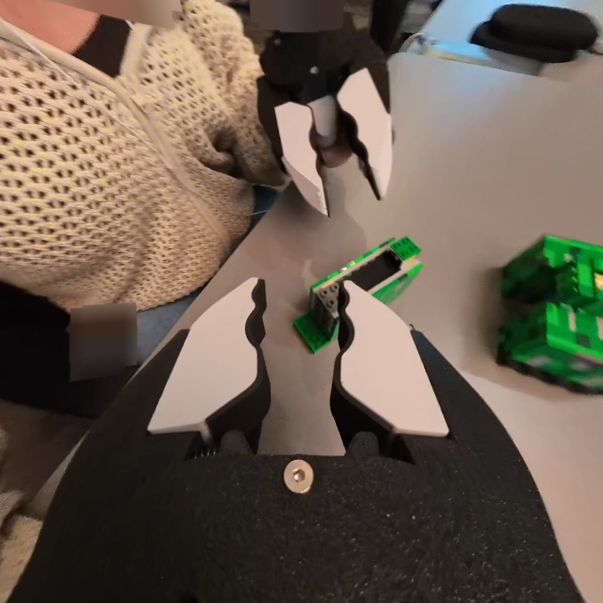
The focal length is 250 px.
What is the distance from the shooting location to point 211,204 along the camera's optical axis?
322mm

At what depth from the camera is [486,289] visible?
0.231m

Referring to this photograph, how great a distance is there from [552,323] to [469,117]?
1.101 feet

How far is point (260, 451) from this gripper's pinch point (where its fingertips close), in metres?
0.124

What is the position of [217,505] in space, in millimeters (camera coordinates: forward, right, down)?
(45, -15, 36)

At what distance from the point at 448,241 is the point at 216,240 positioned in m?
0.286

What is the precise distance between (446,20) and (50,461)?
1.140 metres

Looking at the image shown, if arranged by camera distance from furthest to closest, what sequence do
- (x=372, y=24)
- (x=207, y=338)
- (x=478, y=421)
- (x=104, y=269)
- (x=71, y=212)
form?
(x=372, y=24) > (x=104, y=269) > (x=71, y=212) > (x=207, y=338) > (x=478, y=421)

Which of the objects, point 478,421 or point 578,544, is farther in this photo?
point 578,544

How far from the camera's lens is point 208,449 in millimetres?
65

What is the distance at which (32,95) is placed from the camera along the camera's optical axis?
0.173 m

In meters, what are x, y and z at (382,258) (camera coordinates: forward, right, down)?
(0.191, 0.061, -0.033)

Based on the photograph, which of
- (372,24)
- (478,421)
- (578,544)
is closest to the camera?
(478,421)

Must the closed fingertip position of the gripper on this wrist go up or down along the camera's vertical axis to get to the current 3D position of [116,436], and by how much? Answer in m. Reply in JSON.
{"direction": "down", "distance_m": 0.041}

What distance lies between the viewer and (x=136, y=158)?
231mm

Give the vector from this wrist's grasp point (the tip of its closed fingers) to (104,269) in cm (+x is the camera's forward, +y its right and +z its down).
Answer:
(12.2, -20.7, -2.4)

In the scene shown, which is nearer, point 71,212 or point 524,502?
point 524,502

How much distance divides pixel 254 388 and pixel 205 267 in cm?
32.7

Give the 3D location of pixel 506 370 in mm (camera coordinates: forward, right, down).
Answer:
(199, 161, 54)

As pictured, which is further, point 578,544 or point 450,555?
point 578,544

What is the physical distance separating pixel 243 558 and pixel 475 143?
44.3 centimetres

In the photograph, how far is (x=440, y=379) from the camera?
0.243ft

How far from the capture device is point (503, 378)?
7.72 inches

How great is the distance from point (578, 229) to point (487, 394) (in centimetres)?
21.5

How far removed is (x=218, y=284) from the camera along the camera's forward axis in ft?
0.794

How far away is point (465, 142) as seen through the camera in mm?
328

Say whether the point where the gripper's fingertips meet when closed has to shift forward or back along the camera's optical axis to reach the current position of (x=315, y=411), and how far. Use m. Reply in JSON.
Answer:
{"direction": "forward", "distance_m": 0.046}
